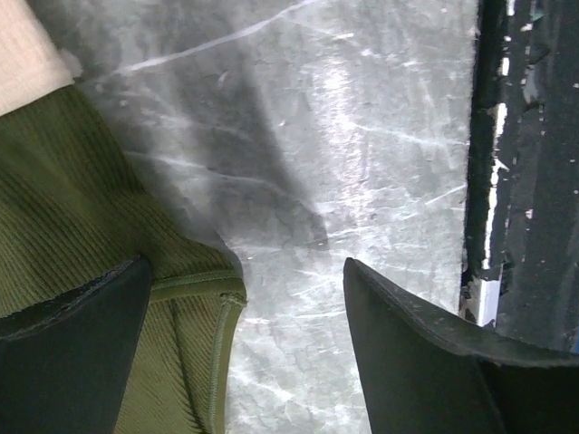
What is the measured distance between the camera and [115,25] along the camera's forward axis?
4.49 inches

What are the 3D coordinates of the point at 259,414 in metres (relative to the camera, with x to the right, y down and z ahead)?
(-0.016, 0.102, 0.200)

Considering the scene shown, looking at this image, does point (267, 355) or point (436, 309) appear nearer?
point (436, 309)

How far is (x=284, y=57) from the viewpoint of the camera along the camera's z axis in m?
0.129

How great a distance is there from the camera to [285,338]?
18.2 cm

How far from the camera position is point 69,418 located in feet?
0.274

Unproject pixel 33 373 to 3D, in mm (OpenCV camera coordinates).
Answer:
(-48, 30, 70)

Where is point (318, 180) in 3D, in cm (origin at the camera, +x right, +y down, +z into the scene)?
(1.1, -1.4, 15.1)

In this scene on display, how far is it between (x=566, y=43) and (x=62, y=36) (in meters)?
0.172

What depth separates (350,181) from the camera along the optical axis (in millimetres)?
154

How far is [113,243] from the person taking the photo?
13.5 cm

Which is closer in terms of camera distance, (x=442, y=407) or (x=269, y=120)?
(x=442, y=407)

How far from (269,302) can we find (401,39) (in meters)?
0.114

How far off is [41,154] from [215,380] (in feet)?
0.393

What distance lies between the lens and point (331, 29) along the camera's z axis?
129 mm

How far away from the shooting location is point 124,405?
0.171 m

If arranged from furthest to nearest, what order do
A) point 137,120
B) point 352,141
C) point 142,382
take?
1. point 142,382
2. point 352,141
3. point 137,120

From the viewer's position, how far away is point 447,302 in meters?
0.194

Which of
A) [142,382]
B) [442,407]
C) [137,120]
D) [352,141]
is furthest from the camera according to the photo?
[142,382]

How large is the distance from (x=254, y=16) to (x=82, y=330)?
10.3 centimetres

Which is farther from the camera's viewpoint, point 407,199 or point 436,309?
point 407,199

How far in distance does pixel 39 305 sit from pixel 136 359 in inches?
3.18

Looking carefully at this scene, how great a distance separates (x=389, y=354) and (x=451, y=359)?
3.3 cm
